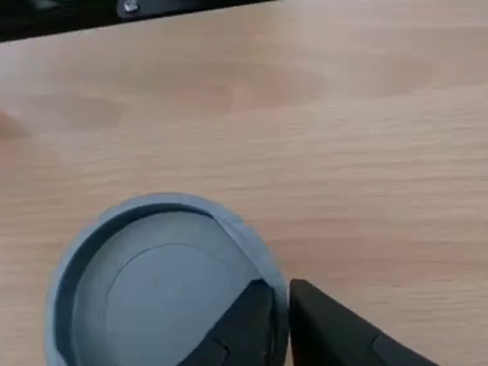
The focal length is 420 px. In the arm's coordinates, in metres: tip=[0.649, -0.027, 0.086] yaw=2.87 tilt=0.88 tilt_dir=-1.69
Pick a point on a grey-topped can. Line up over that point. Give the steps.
Grey-topped can: pixel (141, 296)
Where the gripper would land: (297, 340)
Gap right in the picture ≈ -0.039 m
Gap up in the picture ≈ 0.003 m
Picture right, in the arm's axes = (cos(yaw), sin(yaw)) = (cos(2.87), sin(2.87)) = (-0.963, 0.268)
Picture up, in the arm's axes = (-sin(yaw), cos(yaw)) = (-0.268, -0.963)
Move = gap right * picture right + gap up * picture up = -0.039 * (-0.963, 0.268) + 0.003 * (-0.268, -0.963) = (0.037, -0.013) m
New position = tip + move = (0.649, -0.027) + (0.037, -0.013) = (0.686, -0.040) m
Length of the move = sqrt(0.037^2 + (-0.013)^2) = 0.039 m
Already lined up (within 0.02 m)? 0.039 >= 0.02, so no
